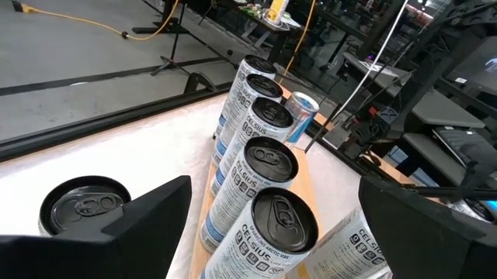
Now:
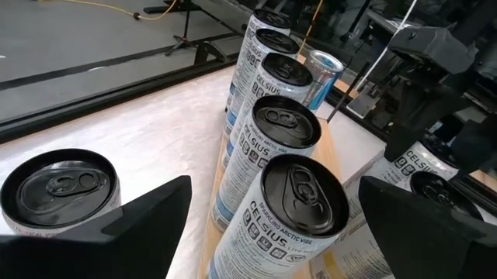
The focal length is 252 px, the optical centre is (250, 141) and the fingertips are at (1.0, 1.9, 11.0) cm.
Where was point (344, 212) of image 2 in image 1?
[314, 234]
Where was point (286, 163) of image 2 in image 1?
[270, 195]
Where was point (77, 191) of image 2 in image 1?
[100, 212]
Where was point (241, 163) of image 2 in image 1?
[232, 191]
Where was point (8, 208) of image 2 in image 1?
[45, 224]
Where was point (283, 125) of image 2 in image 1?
[268, 162]
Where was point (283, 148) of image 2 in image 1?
[267, 181]
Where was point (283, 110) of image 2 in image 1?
[269, 149]
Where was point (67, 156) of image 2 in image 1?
[90, 182]
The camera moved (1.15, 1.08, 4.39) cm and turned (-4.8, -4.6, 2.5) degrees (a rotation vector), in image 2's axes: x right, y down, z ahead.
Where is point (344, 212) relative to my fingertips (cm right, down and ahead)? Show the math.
In image 1: (314, 234)
Lens distortion: small
With the camera's turn undone = (314, 234) rotated by (4.8, 4.6, -2.5) degrees = (338, 209)
Parallax in x = 338 - 344 = -6 px, too small to triangulate
Depth ≈ 14.2 cm
Right of the camera = (x - centre x) × depth / focal length = (344 - 250) × 14.2 / 252 = 5.3 cm
Down from the camera = (y - centre y) × depth / focal length = (212 - 141) × 14.2 / 252 = 4.0 cm
Offset = (right, down, depth) - fingertips = (5.3, 4.0, 14.2) - (1.0, 1.9, 11.0) = (4.3, 2.1, 3.2) cm
Would closing now pinch that exact spot? no
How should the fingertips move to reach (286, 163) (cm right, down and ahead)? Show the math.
In image 1: (270, 195)
Lens distortion: small
With the camera's turn undone = (270, 195) rotated by (4.8, 4.6, -2.5) degrees = (292, 172)
Parallax in y = 172 - 163 = 9 px, too small to triangulate
Depth ≈ 15.8 cm
Right of the camera = (x - centre x) × depth / focal length = (286 - 250) × 15.8 / 252 = 2.3 cm
Down from the camera = (y - centre y) × depth / focal length = (163 - 141) × 15.8 / 252 = 1.4 cm
Offset = (right, down, depth) - fingertips = (2.3, 1.4, 15.8) - (1.0, 1.9, 11.0) = (1.3, -0.5, 4.8) cm
Would closing now pinch that exact spot? no
